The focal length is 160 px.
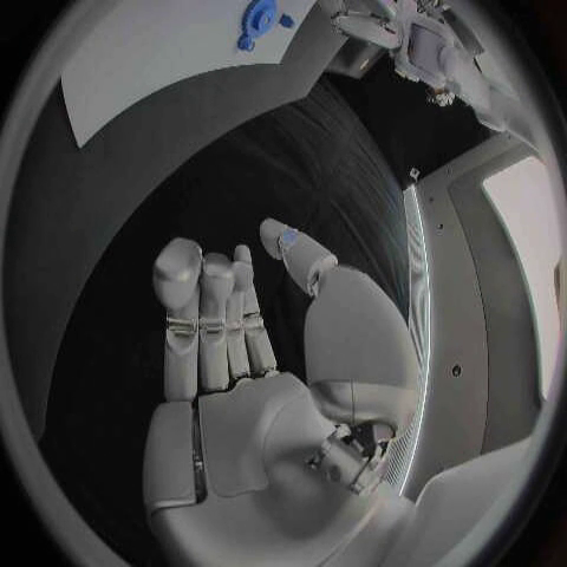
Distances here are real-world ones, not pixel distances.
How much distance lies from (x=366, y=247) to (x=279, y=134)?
0.844 m

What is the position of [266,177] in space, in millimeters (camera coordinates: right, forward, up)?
(-61, 693, 401)

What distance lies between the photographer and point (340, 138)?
120.3 cm

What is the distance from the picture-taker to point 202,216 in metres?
0.518

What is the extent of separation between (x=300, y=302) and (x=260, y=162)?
0.572 metres

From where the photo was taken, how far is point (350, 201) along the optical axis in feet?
3.371

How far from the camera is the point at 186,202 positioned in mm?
491

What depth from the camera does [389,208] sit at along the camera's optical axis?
1.476 m

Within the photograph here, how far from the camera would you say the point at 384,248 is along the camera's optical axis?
1.194m

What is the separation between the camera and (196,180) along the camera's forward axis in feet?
1.727

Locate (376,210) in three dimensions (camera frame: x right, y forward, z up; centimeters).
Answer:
(89.7, 125.2, 53.3)

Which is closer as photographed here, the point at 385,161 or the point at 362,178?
the point at 362,178

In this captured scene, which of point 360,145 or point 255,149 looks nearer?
point 255,149

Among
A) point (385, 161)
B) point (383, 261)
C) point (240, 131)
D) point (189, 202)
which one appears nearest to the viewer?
point (189, 202)

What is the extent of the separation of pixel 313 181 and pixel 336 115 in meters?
1.181

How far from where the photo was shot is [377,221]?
3.986 feet

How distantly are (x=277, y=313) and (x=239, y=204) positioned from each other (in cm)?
37.6

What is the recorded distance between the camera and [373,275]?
1003 mm

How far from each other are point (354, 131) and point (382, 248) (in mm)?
1287

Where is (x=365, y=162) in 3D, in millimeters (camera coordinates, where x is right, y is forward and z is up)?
(936, 1384, 1045)

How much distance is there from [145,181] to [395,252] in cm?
178.8

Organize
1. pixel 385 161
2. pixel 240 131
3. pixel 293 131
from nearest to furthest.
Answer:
pixel 240 131
pixel 293 131
pixel 385 161
